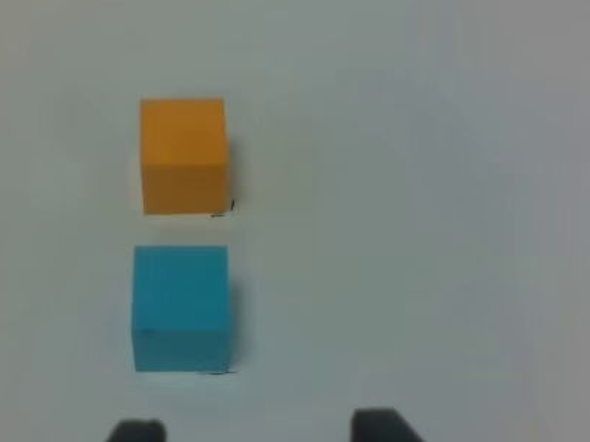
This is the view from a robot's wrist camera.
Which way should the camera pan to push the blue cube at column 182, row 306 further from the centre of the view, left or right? right
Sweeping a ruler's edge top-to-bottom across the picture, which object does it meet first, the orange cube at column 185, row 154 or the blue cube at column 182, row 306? the orange cube
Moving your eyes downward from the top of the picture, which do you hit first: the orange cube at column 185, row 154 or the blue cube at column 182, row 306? the orange cube
